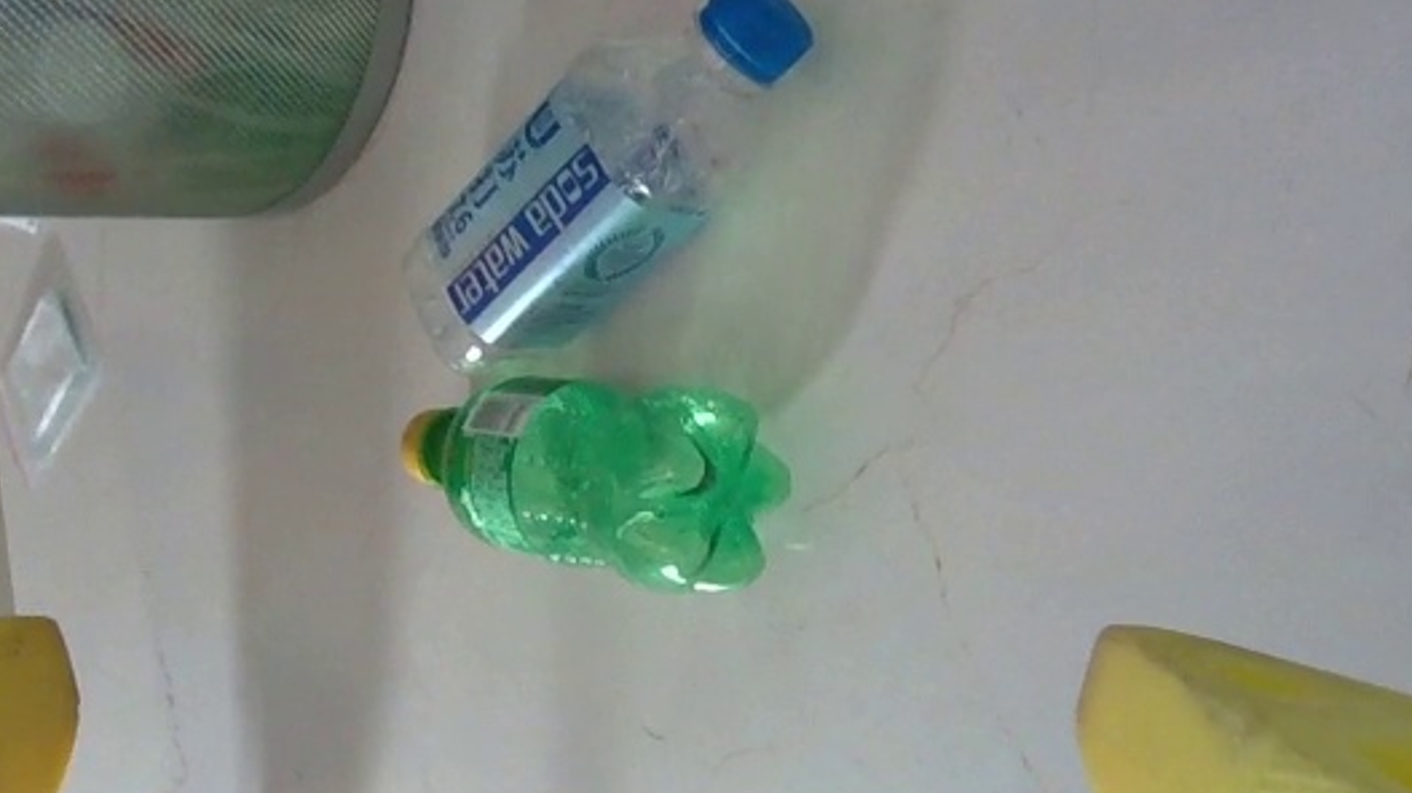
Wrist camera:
### How wide must the gripper open to fit around the green lobed plastic bottle @ x=609, y=494?
5.6 cm wide.

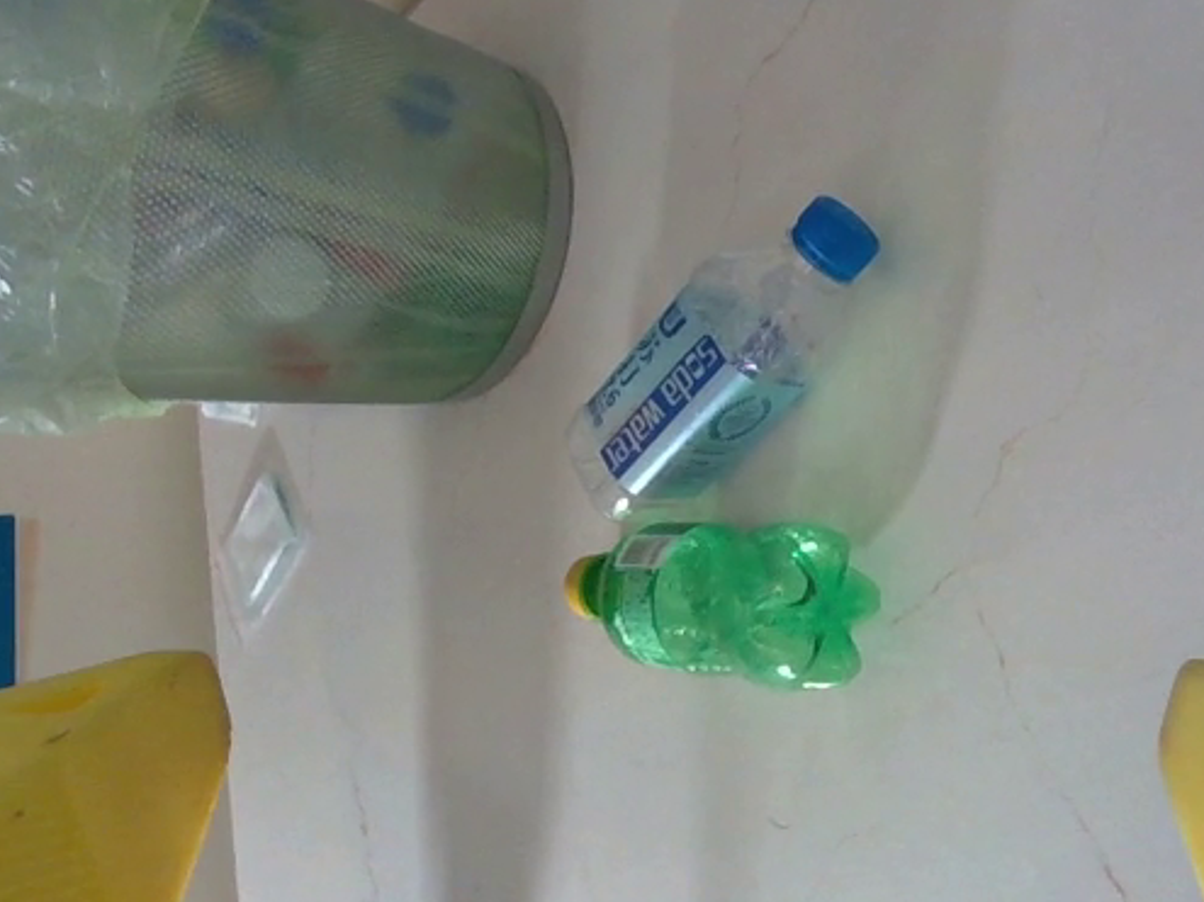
### How wide must the gripper open to fit around the green yellow-capped bottle @ x=735, y=606?
5.6 cm wide.

